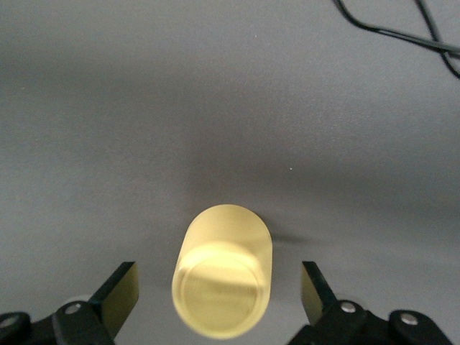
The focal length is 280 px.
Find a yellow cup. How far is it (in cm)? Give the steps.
Location: (223, 273)
Opposite edges: (178, 260), (270, 283)
Apparent size = sqrt((270 - 178)^2 + (283 - 260)^2) = 95 px
True size: about 5.7 cm
Depth = focal length * true size / apparent size = 280 * 5.7 / 95 = 16.8 cm
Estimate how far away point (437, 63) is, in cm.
23.2
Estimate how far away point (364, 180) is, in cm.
23.8
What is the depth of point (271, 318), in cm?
24.5
